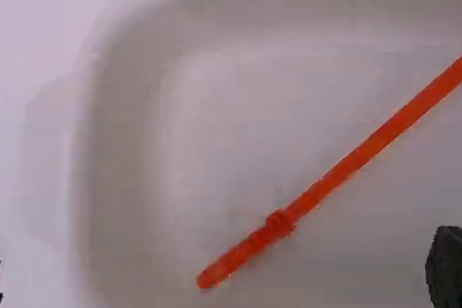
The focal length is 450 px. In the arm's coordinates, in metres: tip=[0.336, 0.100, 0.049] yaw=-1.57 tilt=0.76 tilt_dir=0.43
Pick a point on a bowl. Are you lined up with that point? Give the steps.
Bowl: pixel (107, 156)
Going straight down, the gripper lands at: (298, 227)
Offset right in the image ~ -0.089 m
Offset up in the image ~ 0.031 m
Image right, in the arm's axes = (cos(yaw), sin(yaw)) = (cos(-1.57), sin(-1.57)) = (0.001, -1.000)
Image up, in the arm's axes = (-sin(yaw), cos(yaw)) = (1.000, 0.001)
Move = offset right * image right + offset up * image up = -0.089 * (0.001, -1.000) + 0.031 * (1.000, 0.001) = (0.031, 0.089) m
Target = tip + move = (0.336, 0.100) + (0.031, 0.089) = (0.367, 0.189) m
Length of the move = sqrt(0.031**2 + 0.089**2) = 0.094 m
Lined up (within 0.02 m)? 0.094 >= 0.02, so no
